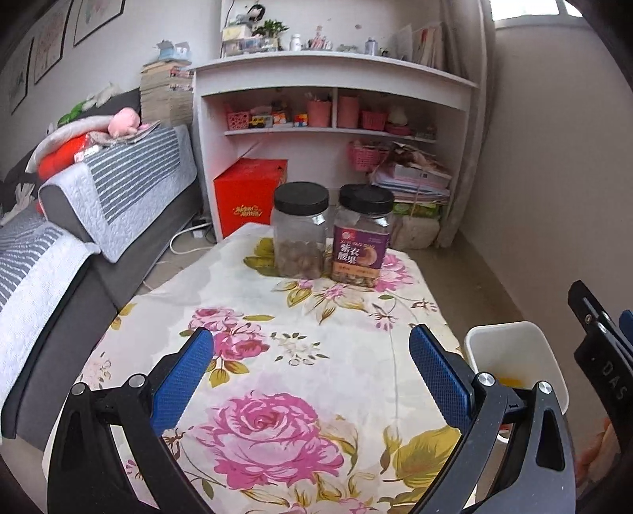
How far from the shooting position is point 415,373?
299 mm

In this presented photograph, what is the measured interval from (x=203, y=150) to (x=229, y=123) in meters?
0.268

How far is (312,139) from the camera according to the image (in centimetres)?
111.0

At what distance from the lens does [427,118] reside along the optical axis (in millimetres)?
929

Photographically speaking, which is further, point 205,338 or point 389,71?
point 389,71

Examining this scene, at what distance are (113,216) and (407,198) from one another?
1036mm

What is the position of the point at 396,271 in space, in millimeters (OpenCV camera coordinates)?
(173, 22, 477)

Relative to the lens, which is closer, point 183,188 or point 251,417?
point 251,417

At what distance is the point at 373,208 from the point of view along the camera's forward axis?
0.358 m

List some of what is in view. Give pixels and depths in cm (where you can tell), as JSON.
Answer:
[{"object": "floral tablecloth", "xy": [277, 356], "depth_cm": 32.6}, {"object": "grey sofa", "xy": [79, 246]}, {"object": "red box", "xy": [248, 193], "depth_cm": 90.6}]

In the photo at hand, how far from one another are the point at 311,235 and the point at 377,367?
23.1 centimetres

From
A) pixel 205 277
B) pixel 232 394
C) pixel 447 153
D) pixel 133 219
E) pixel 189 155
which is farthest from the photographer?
pixel 189 155

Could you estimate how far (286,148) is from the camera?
1133 mm

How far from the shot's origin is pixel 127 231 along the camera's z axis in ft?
2.070

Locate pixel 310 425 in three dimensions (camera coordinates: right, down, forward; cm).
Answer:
(-0.2, 19.9, 24.6)

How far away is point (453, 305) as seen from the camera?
74.3 centimetres

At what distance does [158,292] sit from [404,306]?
0.487 m

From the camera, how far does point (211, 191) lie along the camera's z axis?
880 mm
